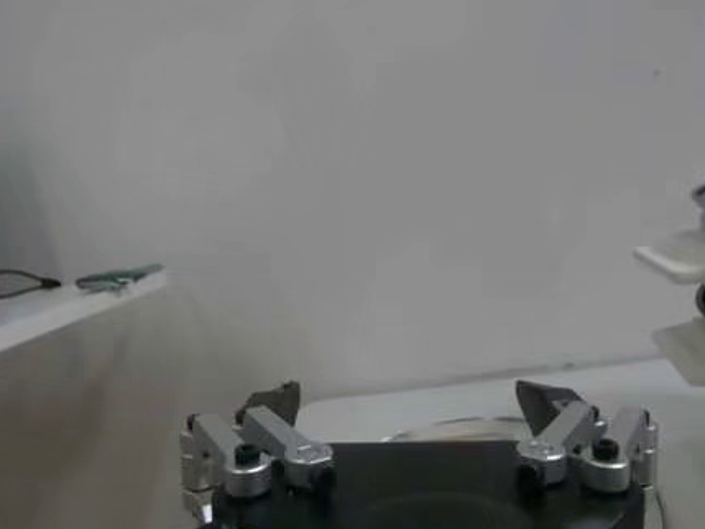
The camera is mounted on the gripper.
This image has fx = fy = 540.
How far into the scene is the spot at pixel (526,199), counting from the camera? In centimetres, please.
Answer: around 62.4 centimetres
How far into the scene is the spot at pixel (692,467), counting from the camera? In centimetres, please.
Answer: around 41.3 centimetres
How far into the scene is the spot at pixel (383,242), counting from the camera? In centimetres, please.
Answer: around 67.0 centimetres
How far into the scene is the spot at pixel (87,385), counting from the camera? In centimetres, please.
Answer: around 80.3 centimetres
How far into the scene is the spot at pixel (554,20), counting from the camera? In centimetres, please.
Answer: around 58.1 centimetres
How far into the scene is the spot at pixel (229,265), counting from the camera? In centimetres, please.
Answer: around 72.1 centimetres
